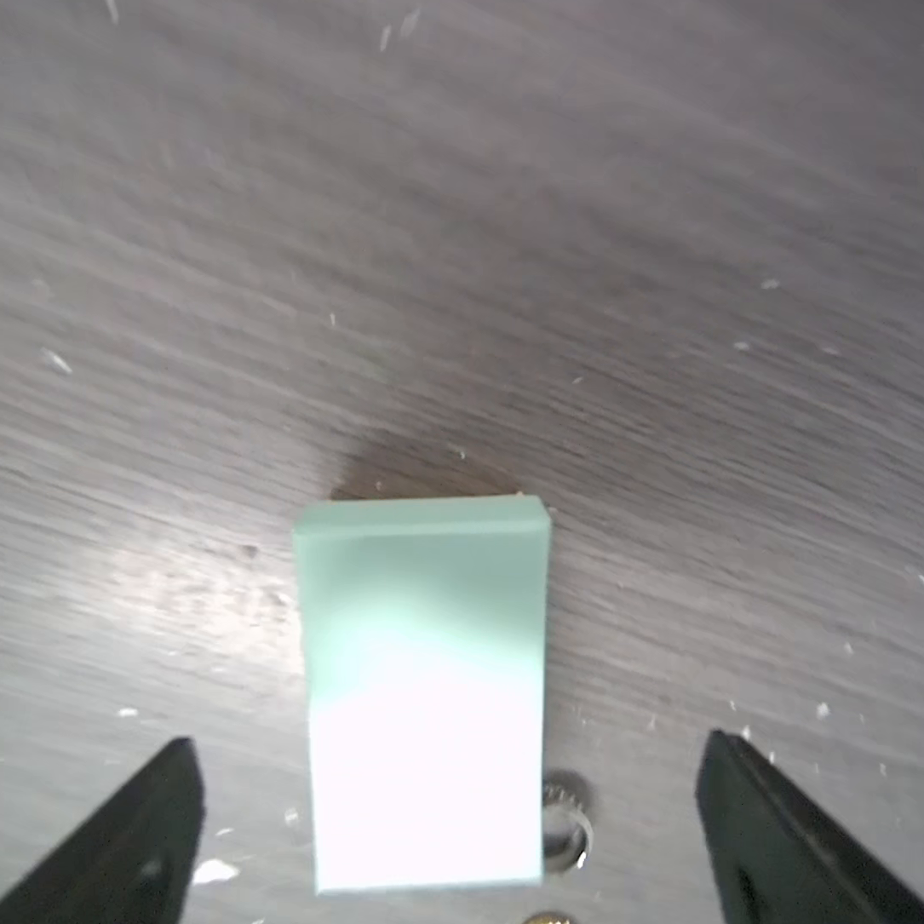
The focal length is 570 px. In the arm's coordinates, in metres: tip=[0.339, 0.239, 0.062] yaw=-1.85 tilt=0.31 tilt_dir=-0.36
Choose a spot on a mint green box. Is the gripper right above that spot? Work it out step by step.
Mint green box: at (423, 575)
Going straight down, the gripper lands at: (470, 682)
Gap right in the picture ≈ -0.009 m
Gap up in the picture ≈ 0.022 m
Picture right, in the arm's axes = (cos(yaw), sin(yaw)) = (cos(-1.85), sin(-1.85)) = (-0.276, -0.961)
Picture up, in the arm's axes = (-sin(yaw), cos(yaw)) = (0.961, -0.276)
Move = gap right × picture right + gap up × picture up = -0.009 × (-0.276, -0.961) + 0.022 × (0.961, -0.276) = (0.024, 0.003) m
Goal = tip + move = (0.339, 0.239) + (0.024, 0.003) = (0.363, 0.242) m
Distance to move = √(0.024² + 0.003²) = 0.024 m
Lined up (within 0.02 m)? 0.024 ≥ 0.02, so no
